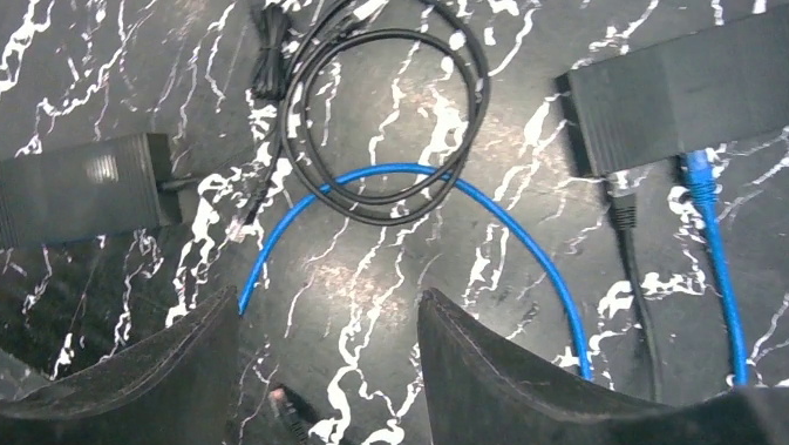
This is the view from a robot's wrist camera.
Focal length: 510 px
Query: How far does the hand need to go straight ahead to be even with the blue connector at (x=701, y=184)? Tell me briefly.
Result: About 5.1 in, forward only.
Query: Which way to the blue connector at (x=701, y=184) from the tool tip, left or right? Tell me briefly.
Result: That's right.
